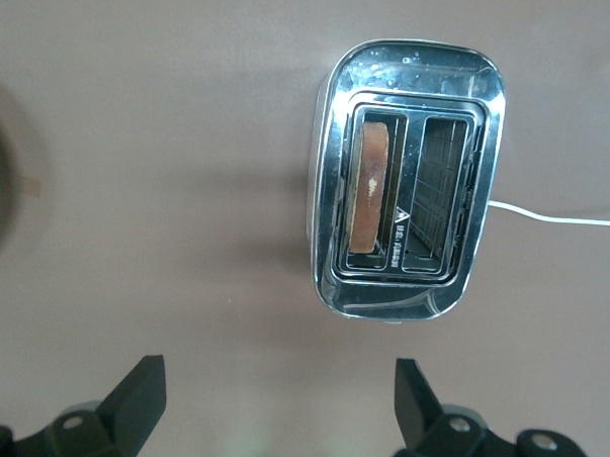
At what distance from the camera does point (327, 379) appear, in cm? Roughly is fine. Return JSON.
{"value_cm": 60}
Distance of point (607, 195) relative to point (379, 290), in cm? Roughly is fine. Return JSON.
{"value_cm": 40}
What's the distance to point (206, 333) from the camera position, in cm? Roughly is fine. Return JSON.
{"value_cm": 58}
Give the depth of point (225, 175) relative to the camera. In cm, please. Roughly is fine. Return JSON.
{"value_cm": 51}
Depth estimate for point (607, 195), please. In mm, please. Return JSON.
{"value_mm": 533}
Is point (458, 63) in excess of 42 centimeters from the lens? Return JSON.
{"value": false}
